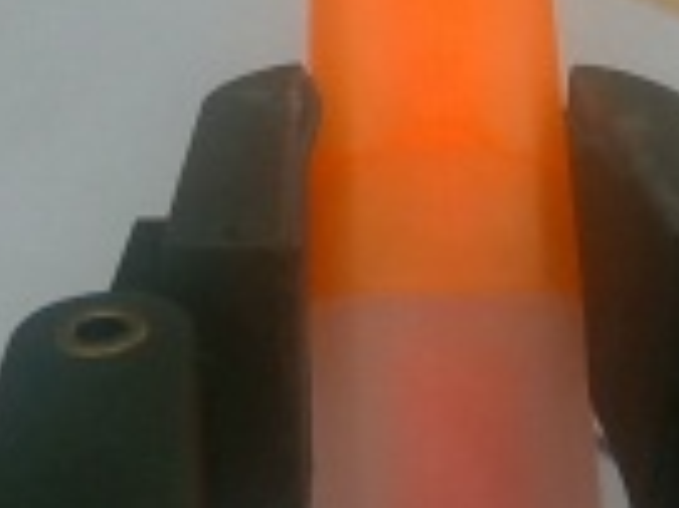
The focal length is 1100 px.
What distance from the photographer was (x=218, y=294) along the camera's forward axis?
0.075 metres

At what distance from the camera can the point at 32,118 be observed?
30.6 cm

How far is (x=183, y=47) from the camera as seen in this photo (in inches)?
12.61

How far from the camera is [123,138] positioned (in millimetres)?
301

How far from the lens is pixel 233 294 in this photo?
7.5 cm

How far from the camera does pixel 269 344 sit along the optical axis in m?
0.076

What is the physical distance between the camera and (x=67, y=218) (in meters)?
0.285

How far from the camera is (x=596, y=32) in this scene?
320mm
